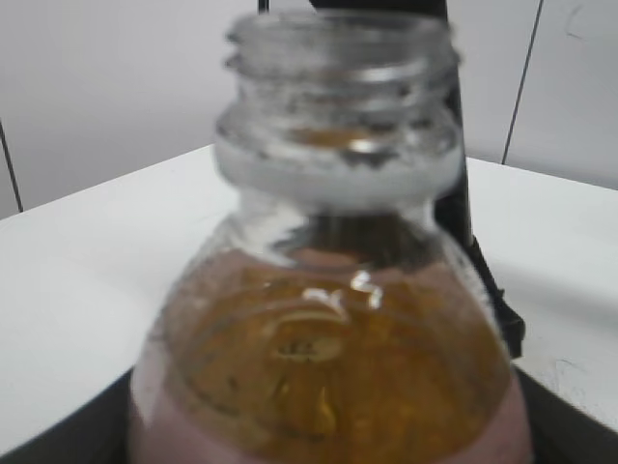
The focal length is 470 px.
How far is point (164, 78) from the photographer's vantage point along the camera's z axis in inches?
25.73

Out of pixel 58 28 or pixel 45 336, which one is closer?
pixel 45 336

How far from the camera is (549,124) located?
54.4cm

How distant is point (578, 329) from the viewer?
1.014 ft

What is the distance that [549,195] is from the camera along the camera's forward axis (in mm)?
497

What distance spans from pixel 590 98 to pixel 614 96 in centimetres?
2.2

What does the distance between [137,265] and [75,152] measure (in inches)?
12.37

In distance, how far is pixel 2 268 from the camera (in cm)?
34.0

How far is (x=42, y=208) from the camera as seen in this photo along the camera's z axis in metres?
0.435

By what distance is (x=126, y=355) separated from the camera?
0.274 m

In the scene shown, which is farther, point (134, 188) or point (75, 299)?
point (134, 188)

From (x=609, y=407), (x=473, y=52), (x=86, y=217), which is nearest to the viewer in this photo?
(x=609, y=407)

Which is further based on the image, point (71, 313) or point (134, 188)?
point (134, 188)

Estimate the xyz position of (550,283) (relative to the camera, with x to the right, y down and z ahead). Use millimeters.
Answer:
(179, 50, 354)

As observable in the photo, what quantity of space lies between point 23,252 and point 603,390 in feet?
1.299

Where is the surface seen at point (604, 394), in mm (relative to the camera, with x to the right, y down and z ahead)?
(161, 97, 260)

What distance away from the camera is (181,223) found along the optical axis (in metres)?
0.422

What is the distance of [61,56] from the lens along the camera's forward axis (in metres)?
0.554

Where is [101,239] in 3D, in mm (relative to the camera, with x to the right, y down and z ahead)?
(-170, 19, 392)

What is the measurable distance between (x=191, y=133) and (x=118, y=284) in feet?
1.384

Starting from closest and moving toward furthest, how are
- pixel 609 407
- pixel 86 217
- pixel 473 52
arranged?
pixel 609 407 → pixel 86 217 → pixel 473 52

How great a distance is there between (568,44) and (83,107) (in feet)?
1.831

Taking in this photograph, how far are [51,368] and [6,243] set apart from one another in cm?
15.9
